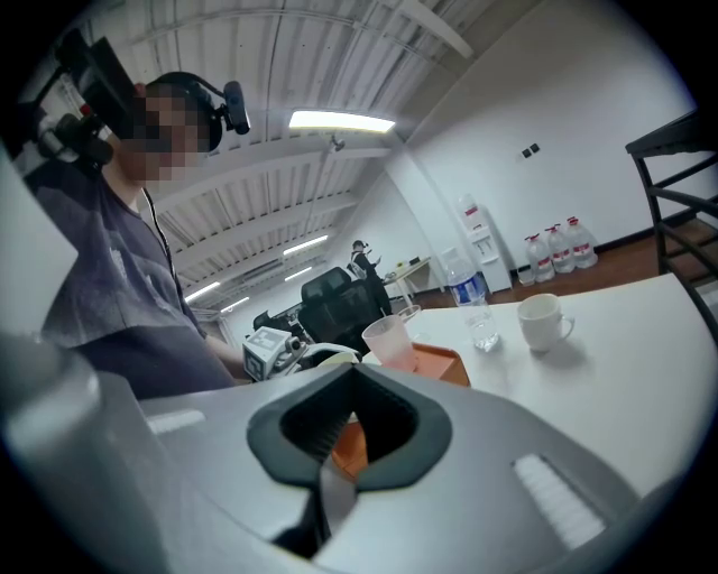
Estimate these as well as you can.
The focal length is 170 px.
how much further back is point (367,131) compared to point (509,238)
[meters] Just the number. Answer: 0.32
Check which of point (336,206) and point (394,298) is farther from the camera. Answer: point (394,298)
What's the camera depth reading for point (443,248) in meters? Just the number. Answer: 2.50
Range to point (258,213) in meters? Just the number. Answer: 2.75
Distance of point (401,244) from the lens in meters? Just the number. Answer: 3.41
